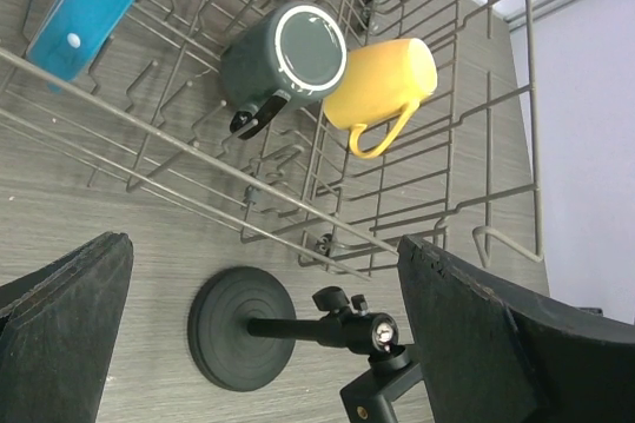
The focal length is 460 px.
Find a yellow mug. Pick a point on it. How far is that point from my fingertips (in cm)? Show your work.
Where the fingertips would meet: pixel (263, 243), depth ≈ 14.9 cm
Yellow mug: pixel (392, 74), depth ≈ 43.6 cm
Forward = object depth - fingertip depth = 43.6 - 14.9 = 28.7 cm
Right of the fingertips ≈ 11.5 cm
Down from the fingertips ≈ -12.3 cm
Distance = √(forward² + right² + down²) = √(28.7² + 11.5² + (-12.3)²) = 33.3 cm
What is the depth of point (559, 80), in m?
0.885
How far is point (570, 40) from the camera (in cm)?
87.7
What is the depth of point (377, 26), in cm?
62.6
